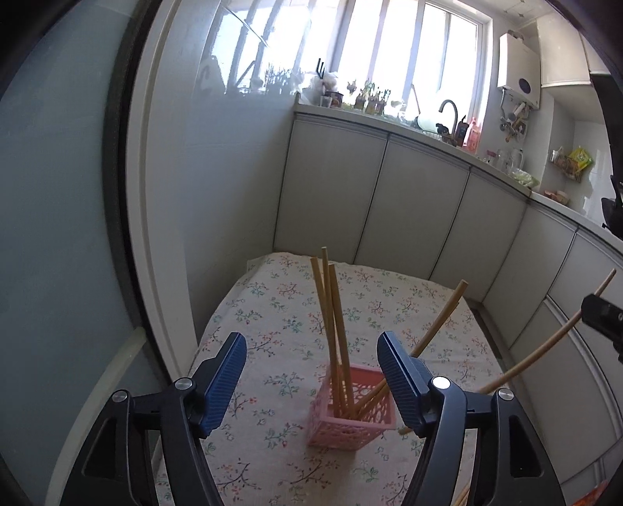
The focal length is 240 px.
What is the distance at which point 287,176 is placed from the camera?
3.282 ft

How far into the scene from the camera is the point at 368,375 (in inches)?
10.02

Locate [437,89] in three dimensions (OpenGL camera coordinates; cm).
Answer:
(87.2, 128.3, -113.3)

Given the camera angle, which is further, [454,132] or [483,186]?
[454,132]

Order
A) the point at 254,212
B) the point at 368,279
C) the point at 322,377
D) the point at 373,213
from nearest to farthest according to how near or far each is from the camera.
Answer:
the point at 322,377, the point at 368,279, the point at 254,212, the point at 373,213

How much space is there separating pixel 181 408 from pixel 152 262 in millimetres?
167

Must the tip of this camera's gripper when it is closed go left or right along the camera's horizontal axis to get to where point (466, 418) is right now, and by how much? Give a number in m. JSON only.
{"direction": "right", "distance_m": 0.048}

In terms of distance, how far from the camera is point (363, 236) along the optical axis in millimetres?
1079

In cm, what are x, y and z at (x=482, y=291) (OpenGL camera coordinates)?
(95.7, -10.0, -111.2)

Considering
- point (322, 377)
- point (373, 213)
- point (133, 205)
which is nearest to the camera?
point (133, 205)

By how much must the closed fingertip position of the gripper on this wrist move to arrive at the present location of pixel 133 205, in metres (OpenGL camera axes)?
(-0.134, 0.086, -0.008)

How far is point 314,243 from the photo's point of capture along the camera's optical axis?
1.139 metres

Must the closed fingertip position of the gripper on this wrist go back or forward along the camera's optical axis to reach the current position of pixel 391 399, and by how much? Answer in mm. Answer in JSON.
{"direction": "forward", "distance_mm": 90}

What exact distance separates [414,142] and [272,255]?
29.77 inches

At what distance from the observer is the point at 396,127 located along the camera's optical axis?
31.75 inches

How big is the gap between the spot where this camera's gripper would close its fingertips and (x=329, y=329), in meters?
0.090

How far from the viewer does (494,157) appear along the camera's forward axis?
3.724ft

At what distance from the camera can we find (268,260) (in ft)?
1.964

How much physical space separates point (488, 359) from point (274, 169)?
3.060ft

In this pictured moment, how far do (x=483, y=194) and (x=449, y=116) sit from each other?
1.884ft

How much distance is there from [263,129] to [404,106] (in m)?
1.151

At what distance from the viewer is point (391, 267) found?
3.717 feet

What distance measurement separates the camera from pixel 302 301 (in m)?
0.497

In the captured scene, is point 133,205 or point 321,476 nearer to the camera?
point 133,205

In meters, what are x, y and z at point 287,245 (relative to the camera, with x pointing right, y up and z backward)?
(-0.122, 0.138, -1.169)

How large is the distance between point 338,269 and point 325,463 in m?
0.469
